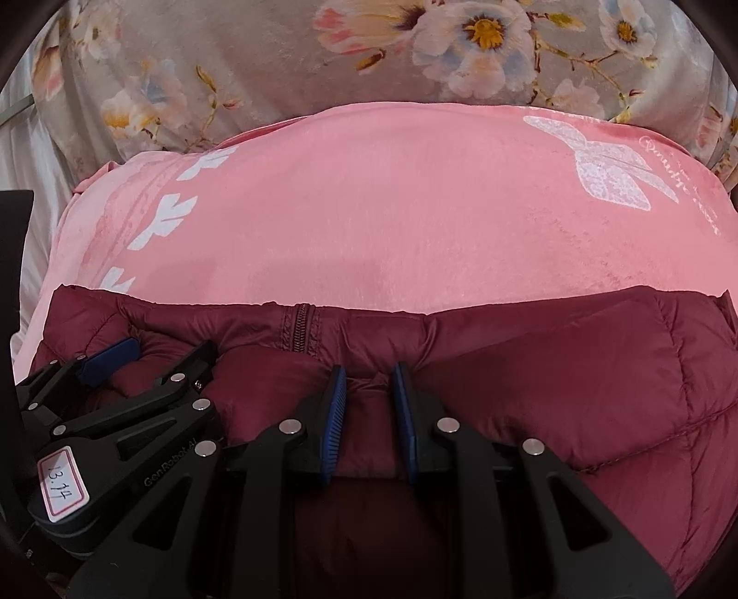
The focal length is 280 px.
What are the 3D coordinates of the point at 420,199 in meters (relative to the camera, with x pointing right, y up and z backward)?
(0.045, 0.086, -0.231)

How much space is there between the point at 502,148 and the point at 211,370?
0.339 m

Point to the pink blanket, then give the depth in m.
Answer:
[369, 208], 0.234 m

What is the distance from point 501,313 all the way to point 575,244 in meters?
0.113

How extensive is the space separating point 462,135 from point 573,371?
0.972 feet

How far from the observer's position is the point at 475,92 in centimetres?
36.7

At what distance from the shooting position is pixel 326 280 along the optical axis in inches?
7.36

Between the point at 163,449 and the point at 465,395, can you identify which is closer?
the point at 163,449

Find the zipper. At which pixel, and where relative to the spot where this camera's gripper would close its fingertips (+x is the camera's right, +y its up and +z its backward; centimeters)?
[300, 332], offset (-3.4, 2.0, -0.5)

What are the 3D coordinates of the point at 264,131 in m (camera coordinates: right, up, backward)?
(-0.190, 0.306, -0.427)

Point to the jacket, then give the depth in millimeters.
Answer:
(554, 369), 100 millimeters

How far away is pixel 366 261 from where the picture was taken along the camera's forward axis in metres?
0.194

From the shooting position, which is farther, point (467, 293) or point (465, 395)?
point (467, 293)

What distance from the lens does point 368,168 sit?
0.272m

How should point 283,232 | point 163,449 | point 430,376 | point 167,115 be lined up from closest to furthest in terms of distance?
point 163,449, point 430,376, point 283,232, point 167,115

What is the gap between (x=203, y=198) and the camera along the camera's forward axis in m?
0.317

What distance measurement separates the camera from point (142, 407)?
75 millimetres

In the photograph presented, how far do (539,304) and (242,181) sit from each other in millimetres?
348

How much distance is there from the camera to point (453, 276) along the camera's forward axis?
0.174m

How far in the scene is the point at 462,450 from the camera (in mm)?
65
